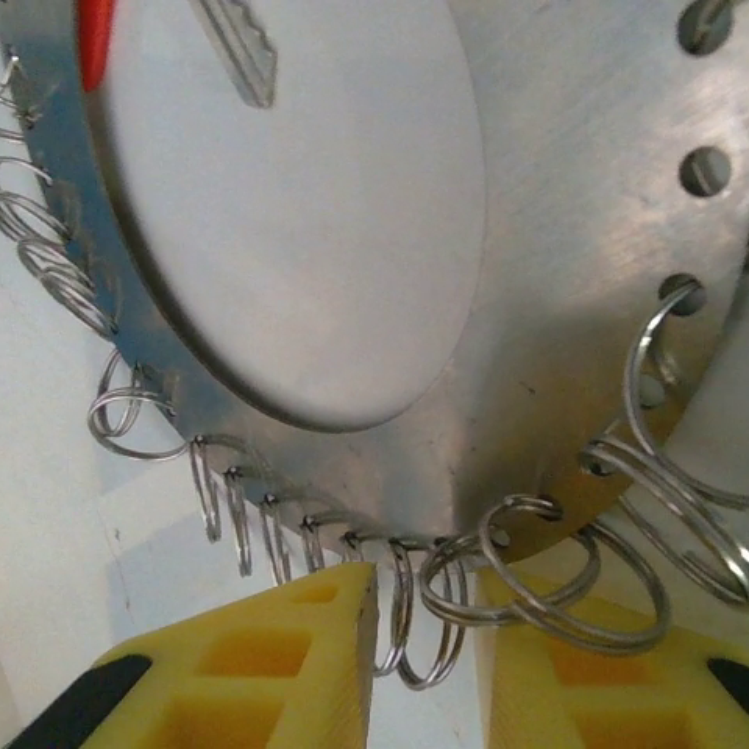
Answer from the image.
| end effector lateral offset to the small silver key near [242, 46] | 28 mm left |
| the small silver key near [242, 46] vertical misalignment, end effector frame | 75 mm up |
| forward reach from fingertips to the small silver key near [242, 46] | 35 mm |
